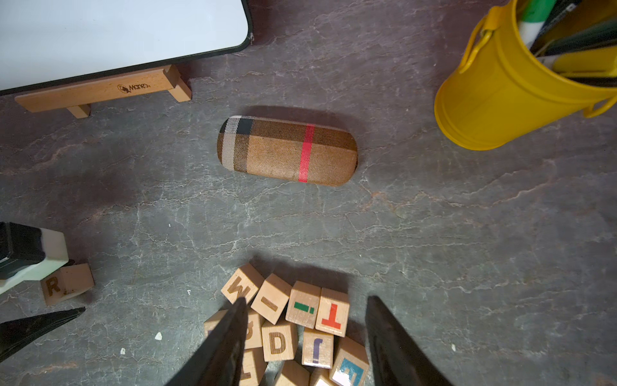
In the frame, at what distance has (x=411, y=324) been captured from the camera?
0.752 ft

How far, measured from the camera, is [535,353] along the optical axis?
0.696ft

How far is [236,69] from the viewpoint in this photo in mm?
295

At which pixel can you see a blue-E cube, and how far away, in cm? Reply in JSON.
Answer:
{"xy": [351, 371], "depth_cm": 20.3}

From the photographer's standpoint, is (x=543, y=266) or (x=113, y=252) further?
(x=113, y=252)

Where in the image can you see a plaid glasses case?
(287, 150)

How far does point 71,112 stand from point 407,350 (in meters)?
0.45

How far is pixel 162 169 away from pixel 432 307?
360 mm

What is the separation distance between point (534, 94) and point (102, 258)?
1.540 feet

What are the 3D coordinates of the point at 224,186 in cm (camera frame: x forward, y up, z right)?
(27.5, 0.3, -10.2)

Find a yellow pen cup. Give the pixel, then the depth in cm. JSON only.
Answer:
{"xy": [500, 94], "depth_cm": 16.8}

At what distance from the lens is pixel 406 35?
27.1 centimetres

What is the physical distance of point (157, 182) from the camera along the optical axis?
11.30 inches

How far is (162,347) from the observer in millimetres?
258

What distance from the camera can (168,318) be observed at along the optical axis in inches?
10.30

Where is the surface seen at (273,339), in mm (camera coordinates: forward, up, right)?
(216, -140, -31)

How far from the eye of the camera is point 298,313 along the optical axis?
0.710 feet

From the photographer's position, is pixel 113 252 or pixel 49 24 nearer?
pixel 49 24

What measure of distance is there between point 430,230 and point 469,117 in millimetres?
113

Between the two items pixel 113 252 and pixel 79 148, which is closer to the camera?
pixel 113 252
